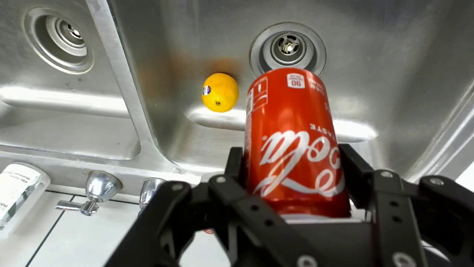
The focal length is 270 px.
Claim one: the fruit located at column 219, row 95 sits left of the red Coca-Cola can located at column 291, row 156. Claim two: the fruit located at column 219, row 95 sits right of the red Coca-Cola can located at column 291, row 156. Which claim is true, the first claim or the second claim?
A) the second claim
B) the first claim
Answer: B)
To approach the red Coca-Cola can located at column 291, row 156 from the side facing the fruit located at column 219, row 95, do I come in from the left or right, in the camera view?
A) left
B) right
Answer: A)
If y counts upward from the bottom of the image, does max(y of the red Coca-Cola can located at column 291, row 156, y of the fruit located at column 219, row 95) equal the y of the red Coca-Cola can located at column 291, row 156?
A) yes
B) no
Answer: B)
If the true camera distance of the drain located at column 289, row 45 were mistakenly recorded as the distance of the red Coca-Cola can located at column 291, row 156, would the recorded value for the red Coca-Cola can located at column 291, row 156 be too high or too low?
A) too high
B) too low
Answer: A)
